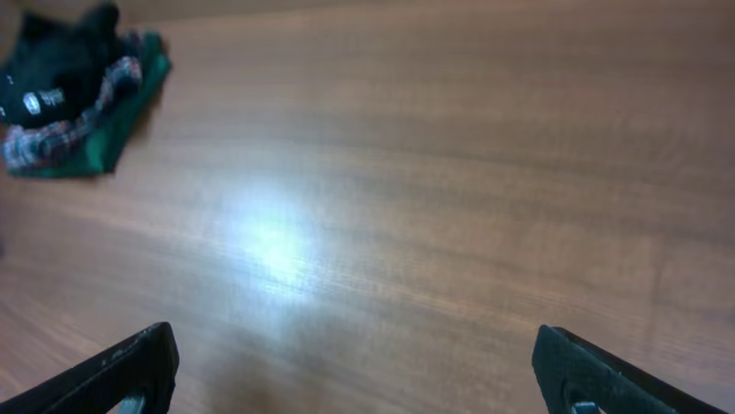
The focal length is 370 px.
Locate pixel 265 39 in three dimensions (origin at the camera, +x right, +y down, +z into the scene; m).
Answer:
(-0.148, -0.251, 0.561)

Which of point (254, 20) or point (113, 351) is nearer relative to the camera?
point (113, 351)

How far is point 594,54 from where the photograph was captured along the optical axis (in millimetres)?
378

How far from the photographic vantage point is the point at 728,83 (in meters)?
0.326

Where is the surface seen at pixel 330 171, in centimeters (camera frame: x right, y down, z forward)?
(-3.8, -3.8, 42.1)

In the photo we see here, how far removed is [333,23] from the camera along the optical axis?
526mm

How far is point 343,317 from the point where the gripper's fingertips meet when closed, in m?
0.261

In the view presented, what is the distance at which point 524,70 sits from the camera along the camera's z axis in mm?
396

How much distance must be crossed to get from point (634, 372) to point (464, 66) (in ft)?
1.343

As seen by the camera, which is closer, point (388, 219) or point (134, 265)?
point (388, 219)

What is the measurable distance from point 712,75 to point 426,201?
279 mm

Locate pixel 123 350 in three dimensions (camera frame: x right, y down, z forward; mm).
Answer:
(-49, 29, 75)

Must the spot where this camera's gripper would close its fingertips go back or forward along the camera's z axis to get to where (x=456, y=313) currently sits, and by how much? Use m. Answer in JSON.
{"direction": "forward", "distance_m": 0.223}

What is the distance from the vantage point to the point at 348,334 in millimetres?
338

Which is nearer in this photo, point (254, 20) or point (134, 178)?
point (134, 178)

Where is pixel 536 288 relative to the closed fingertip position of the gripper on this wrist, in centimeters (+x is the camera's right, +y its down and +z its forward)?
(14.3, 3.3, 21.1)

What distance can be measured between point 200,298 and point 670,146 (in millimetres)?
476

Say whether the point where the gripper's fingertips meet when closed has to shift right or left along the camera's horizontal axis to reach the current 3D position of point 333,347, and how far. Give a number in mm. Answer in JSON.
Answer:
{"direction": "left", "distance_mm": 27}

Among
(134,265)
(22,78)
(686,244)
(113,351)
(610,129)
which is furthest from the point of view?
(22,78)

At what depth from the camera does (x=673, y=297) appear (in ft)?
0.900

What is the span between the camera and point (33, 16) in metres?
0.571

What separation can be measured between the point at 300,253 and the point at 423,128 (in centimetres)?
18.8

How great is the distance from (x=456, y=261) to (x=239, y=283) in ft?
0.744

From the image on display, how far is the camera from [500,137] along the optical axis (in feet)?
1.224

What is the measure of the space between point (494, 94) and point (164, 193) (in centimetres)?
42.6

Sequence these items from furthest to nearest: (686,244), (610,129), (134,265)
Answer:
1. (134,265)
2. (610,129)
3. (686,244)

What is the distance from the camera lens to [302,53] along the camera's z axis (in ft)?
1.706
